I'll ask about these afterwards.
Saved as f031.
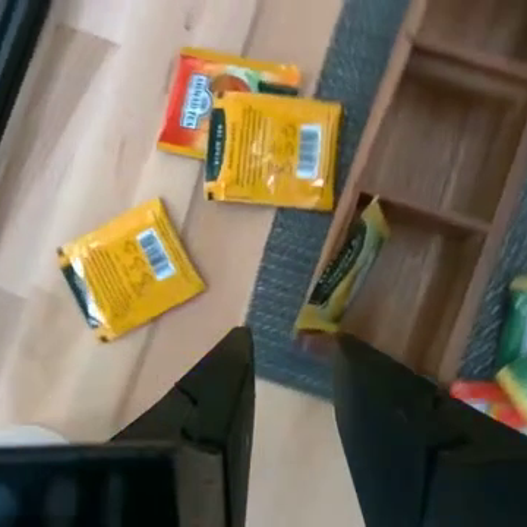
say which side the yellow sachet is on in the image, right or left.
left
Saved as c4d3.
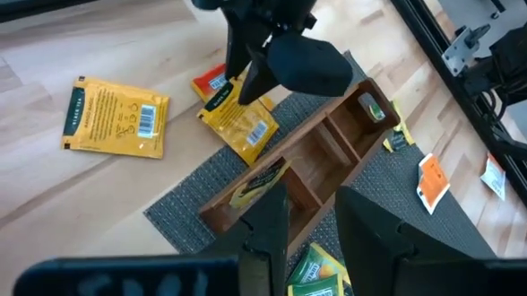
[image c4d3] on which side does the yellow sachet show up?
left
